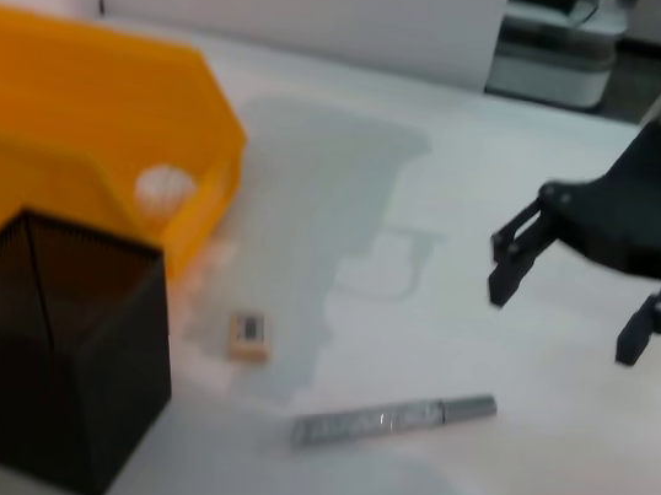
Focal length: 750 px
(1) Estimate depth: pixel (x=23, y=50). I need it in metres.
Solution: Roughly 0.497 metres from the viewpoint.
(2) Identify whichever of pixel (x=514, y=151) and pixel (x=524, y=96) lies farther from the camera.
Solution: Pixel (x=524, y=96), I'd say.
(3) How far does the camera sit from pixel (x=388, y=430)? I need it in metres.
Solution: It's 0.402 metres away.
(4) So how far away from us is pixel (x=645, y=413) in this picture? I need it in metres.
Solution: I'd say 0.440 metres.
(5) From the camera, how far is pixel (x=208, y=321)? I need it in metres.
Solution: Somewhere near 0.459 metres.
